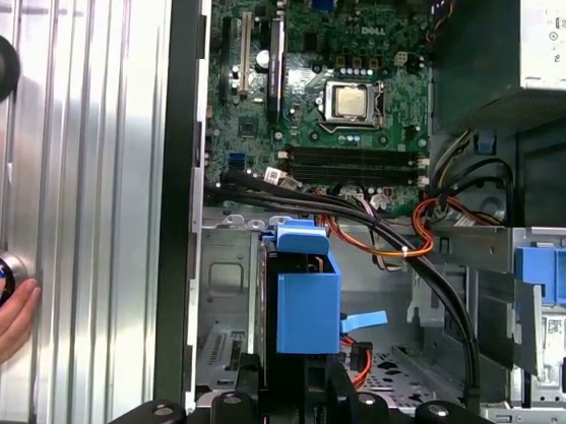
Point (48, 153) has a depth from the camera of 16.9 in.
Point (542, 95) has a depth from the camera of 12.5 in.
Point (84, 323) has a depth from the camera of 16.8 in.
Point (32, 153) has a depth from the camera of 16.8 in.
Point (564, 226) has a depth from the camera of 15.1 in.
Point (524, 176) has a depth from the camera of 17.5 in.
